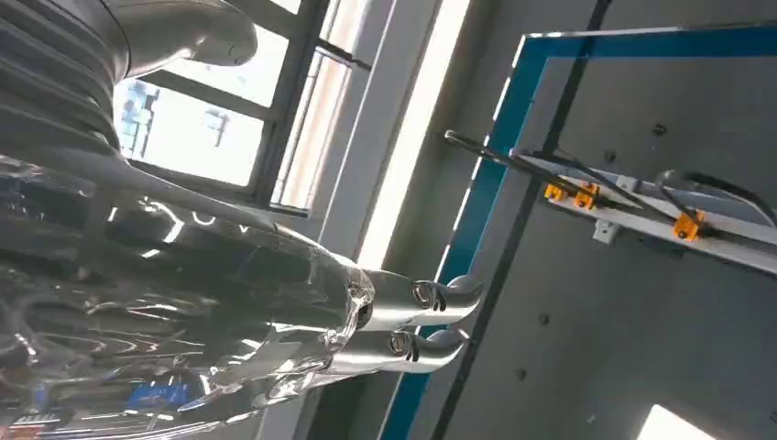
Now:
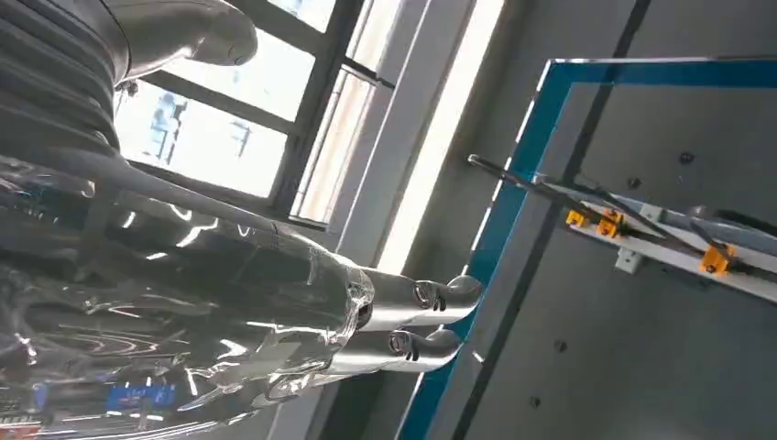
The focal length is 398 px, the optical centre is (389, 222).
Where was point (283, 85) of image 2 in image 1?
[257, 71]
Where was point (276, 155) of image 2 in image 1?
[253, 142]
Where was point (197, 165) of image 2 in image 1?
[176, 157]
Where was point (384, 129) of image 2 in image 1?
[362, 112]
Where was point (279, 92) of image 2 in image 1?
[254, 77]
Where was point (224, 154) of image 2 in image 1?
[202, 144]
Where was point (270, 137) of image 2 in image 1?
[247, 124]
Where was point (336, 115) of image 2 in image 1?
[313, 98]
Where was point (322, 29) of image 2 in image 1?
[294, 10]
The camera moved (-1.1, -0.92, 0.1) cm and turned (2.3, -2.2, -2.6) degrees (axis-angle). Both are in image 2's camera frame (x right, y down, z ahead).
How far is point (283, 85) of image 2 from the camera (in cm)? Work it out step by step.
In image 1: (257, 71)
Lens distortion: small
With the camera's turn undone = (257, 71) rotated by (-2.3, 2.2, 2.6) degrees = (282, 85)
Parallax in x = 282 - 283 = -1 px, too small to triangulate
Depth by eye ≈ 274.7 cm
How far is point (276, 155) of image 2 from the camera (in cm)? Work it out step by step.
In image 1: (253, 142)
Lens distortion: small
With the camera's turn undone = (253, 142) rotated by (-2.3, 2.2, 2.6) degrees = (274, 154)
Parallax in x = 274 - 276 = -2 px, too small to triangulate
Depth by eye ≈ 282.4 cm
